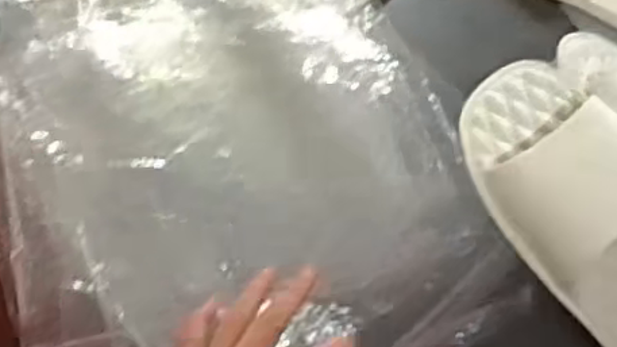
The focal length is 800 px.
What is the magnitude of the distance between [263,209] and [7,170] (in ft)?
0.633

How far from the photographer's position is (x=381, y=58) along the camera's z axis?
2.150 ft

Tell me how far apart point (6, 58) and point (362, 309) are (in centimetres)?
35.5

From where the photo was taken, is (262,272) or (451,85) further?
(451,85)

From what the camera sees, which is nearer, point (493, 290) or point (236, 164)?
point (493, 290)

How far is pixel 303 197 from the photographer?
61.7 cm

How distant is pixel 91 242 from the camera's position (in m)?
0.599

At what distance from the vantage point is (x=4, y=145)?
64.1cm

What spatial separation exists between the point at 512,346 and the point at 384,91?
0.749 ft

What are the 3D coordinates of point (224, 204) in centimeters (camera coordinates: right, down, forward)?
(-6.1, 2.3, 61.5)

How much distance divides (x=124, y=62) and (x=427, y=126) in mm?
251

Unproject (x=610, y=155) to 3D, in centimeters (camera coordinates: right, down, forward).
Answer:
(19.8, -1.2, 50.1)

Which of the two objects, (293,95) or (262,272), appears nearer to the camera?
(262,272)

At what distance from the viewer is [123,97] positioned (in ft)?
2.150

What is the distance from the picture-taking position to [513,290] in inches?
21.84

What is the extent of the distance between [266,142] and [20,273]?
0.198m

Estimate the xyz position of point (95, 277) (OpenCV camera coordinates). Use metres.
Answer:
(-0.145, 0.072, 0.581)

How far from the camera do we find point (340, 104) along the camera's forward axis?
0.650 meters

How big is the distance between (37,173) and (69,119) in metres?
0.050

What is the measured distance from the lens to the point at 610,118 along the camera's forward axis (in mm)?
510

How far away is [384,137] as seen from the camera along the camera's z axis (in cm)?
63.0
